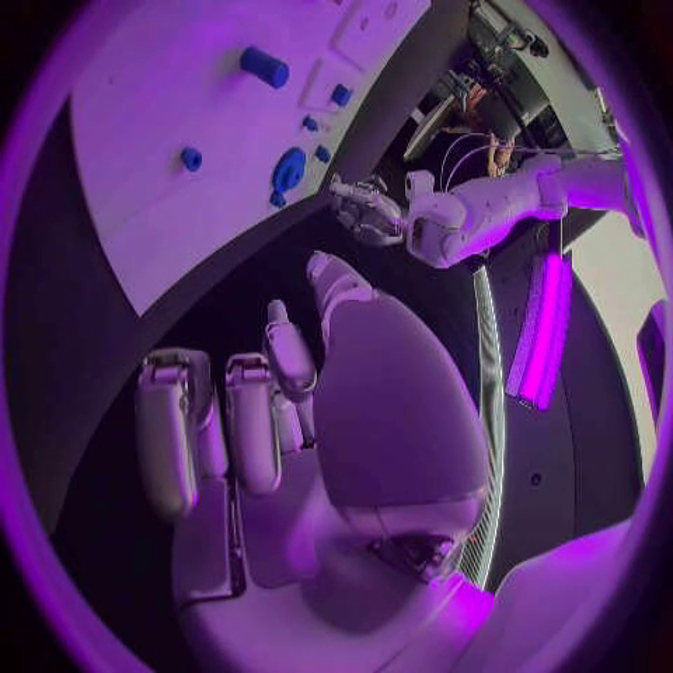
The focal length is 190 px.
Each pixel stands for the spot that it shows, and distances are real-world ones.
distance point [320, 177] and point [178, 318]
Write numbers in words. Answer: three hundred fifty millimetres
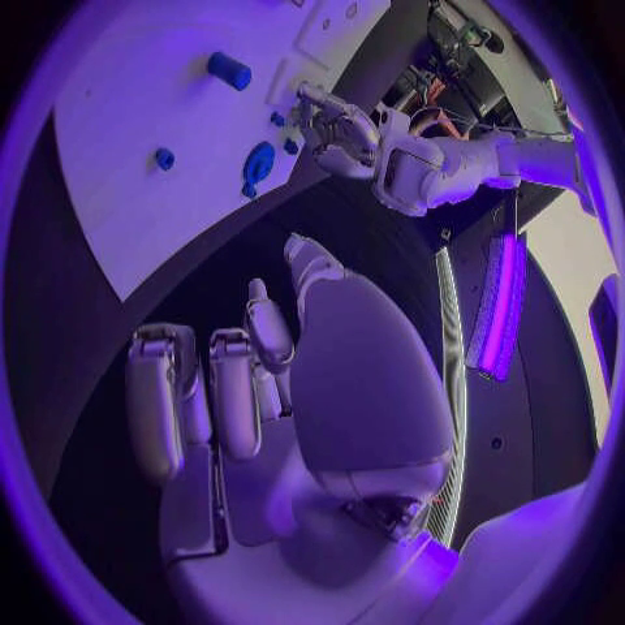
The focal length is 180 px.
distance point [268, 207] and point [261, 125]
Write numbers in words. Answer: two hundred fifty-five millimetres
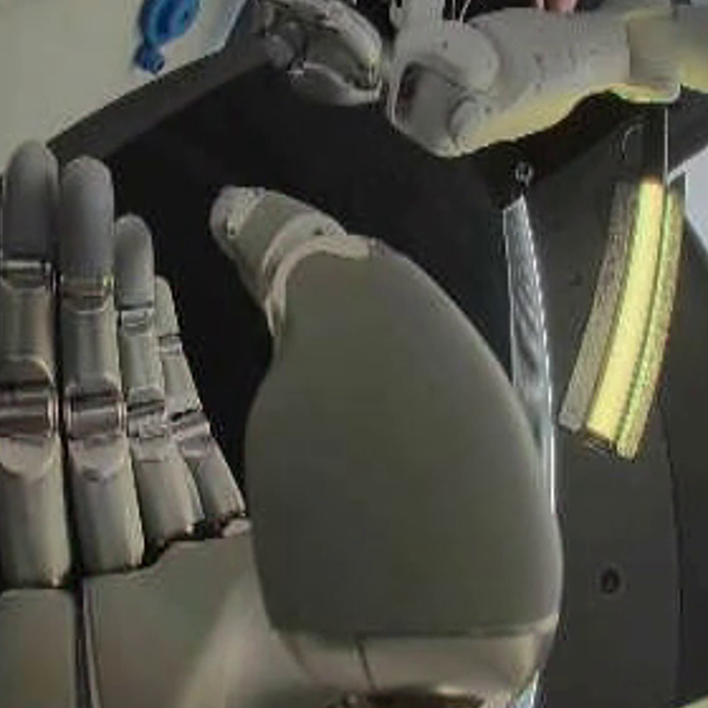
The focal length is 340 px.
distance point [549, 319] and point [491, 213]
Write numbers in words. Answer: seven hundred eighty-two millimetres
